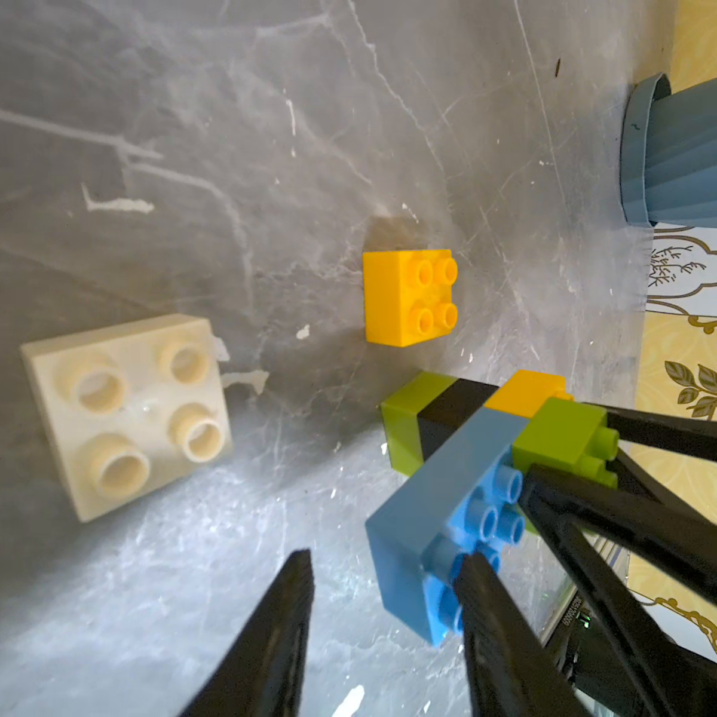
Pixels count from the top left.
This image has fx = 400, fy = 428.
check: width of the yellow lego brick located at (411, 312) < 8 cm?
yes

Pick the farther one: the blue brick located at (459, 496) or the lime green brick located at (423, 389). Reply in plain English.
I think the lime green brick.

